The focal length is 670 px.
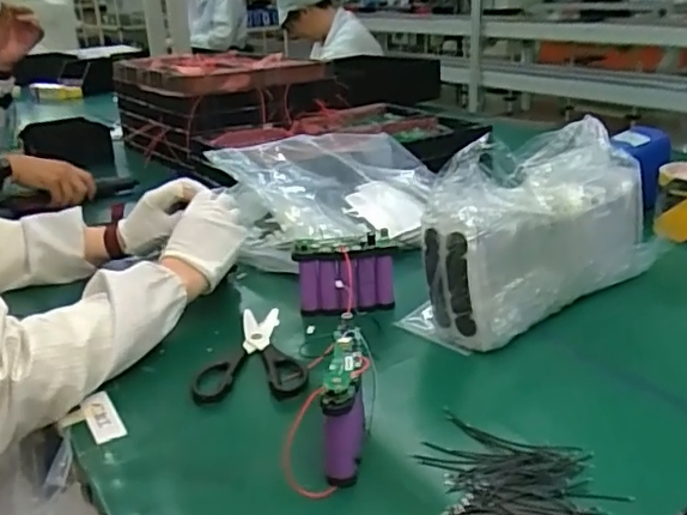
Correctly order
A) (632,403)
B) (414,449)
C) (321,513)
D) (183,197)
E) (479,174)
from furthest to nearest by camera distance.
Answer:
(183,197), (632,403), (479,174), (414,449), (321,513)

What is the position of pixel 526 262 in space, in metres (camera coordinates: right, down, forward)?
(0.196, 0.006, 0.721)

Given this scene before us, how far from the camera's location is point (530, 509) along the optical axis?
49.9cm

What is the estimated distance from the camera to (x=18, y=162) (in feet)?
4.11

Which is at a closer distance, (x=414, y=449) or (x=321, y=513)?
(x=321, y=513)

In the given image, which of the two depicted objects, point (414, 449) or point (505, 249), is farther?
point (505, 249)

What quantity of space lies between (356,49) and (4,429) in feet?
7.51

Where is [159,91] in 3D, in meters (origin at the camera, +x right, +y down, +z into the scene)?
(-0.413, -0.373, 1.512)

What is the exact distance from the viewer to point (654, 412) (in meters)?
0.77

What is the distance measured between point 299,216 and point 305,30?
2071 mm

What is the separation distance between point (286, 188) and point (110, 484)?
0.49 m

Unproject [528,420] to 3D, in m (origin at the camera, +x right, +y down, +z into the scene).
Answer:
(0.200, 0.177, 0.729)

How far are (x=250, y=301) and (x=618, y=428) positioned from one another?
0.46m

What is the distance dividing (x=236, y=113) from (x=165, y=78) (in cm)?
18.1

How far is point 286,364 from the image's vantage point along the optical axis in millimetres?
698

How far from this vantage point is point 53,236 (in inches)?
36.82

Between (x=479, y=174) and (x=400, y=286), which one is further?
(x=400, y=286)

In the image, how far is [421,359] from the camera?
69.9 centimetres

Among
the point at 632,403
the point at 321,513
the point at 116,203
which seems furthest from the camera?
the point at 116,203

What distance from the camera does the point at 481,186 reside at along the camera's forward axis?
2.253ft

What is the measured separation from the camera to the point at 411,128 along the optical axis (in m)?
1.35

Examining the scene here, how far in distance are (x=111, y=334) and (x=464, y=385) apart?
363 mm

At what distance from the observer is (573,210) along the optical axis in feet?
2.48
